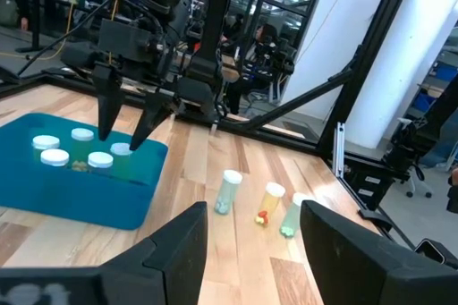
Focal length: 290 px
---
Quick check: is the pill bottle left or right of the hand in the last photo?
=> left
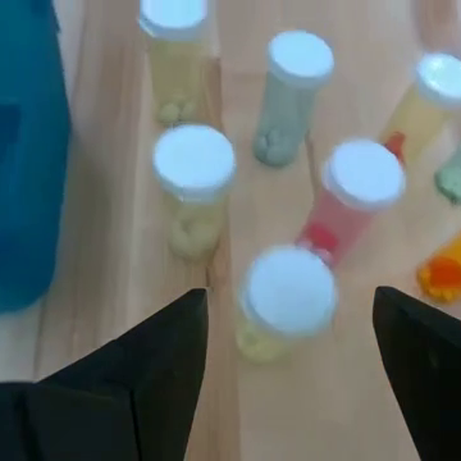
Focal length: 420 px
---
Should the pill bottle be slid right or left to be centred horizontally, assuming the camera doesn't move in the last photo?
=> left
